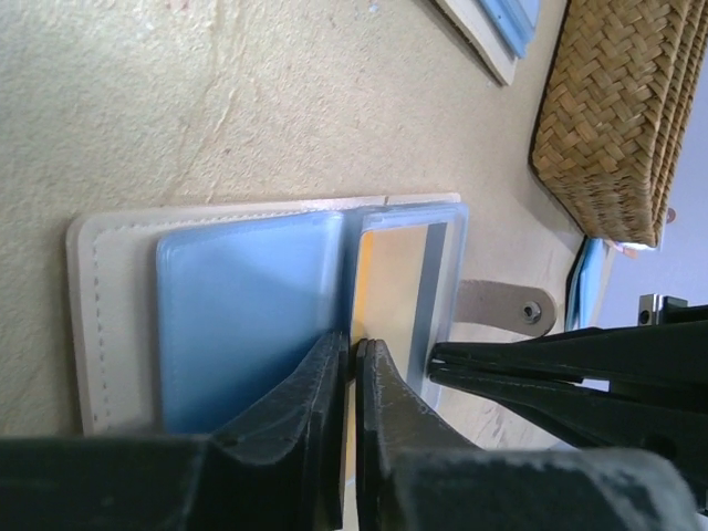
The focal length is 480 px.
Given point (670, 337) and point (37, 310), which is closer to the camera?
point (37, 310)

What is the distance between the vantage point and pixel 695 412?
132mm

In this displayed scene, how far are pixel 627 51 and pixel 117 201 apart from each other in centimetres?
26.4

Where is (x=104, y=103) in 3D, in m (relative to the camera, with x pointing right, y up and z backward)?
(-0.045, 0.029, -0.088)

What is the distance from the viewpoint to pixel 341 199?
0.485 feet

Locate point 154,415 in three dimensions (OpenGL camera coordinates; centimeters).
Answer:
(-4.4, -3.3, -10.8)

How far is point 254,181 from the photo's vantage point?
120mm

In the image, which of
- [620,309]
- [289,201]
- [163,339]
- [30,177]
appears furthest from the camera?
[620,309]

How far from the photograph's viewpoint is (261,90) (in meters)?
0.115

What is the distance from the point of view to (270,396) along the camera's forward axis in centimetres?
9.4

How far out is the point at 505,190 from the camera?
26.0cm

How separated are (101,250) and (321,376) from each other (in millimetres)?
50

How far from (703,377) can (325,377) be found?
109 mm

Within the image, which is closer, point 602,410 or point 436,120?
point 602,410

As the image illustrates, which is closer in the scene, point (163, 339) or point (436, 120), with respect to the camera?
point (163, 339)

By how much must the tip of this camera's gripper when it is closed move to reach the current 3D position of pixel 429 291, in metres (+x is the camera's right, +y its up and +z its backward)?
(0.030, 0.015, -0.040)

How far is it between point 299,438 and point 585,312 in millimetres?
496

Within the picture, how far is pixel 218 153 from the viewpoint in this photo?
0.358 feet

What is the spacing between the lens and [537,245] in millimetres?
336

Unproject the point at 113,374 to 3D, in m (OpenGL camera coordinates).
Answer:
(-0.049, -0.022, -0.098)

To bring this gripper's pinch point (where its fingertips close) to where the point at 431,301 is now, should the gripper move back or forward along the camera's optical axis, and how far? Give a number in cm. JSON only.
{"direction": "forward", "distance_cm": 4.1}

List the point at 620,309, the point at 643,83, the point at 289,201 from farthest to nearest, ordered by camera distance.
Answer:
the point at 620,309 > the point at 643,83 > the point at 289,201

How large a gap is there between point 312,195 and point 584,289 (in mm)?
405

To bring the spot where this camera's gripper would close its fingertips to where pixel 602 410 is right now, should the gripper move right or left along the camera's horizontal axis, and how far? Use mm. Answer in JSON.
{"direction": "right", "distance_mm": 78}

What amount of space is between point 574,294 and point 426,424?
0.428m

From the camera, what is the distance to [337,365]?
11.6 cm

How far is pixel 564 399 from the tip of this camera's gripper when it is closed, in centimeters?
7.2
